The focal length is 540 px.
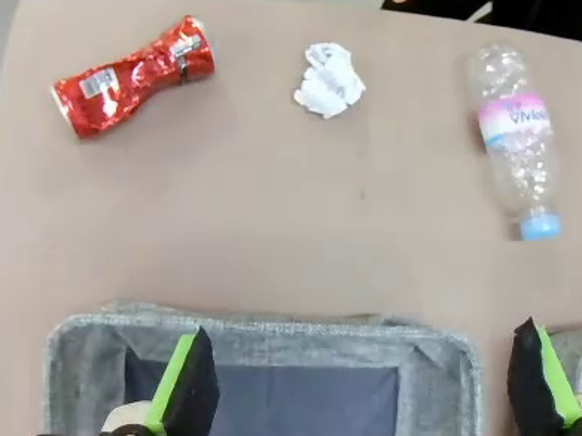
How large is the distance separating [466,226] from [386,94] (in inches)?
5.39

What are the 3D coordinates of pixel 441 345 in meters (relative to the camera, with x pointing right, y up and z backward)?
(0.104, -0.090, -0.362)

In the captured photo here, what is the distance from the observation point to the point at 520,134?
43.0cm

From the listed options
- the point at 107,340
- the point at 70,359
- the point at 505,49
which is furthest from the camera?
the point at 505,49

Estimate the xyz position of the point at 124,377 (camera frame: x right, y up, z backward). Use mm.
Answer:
(-127, -120, -386)

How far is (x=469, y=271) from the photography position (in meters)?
0.45

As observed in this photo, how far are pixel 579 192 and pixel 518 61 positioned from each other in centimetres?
14.4

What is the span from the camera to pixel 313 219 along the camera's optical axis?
1.430 feet

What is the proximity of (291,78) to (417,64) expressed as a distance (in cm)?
12.0

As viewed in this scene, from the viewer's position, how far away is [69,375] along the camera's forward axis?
339 mm

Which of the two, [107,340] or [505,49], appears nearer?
[107,340]

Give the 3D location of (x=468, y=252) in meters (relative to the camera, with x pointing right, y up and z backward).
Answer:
(0.153, -0.030, -0.452)

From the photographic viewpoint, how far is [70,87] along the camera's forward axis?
1.233ft

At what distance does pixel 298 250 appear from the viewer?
43.0 cm

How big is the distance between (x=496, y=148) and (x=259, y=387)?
0.28 metres

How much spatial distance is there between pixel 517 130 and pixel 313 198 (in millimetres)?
184

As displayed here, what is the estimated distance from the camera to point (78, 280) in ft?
1.31

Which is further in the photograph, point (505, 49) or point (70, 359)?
point (505, 49)

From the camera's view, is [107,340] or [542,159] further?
[542,159]

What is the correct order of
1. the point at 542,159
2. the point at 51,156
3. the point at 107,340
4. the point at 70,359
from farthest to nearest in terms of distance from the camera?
the point at 542,159
the point at 51,156
the point at 107,340
the point at 70,359

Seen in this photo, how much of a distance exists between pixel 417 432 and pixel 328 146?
24.3 cm

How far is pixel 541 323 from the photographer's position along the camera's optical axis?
1.479 feet

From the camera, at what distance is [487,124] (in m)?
0.44
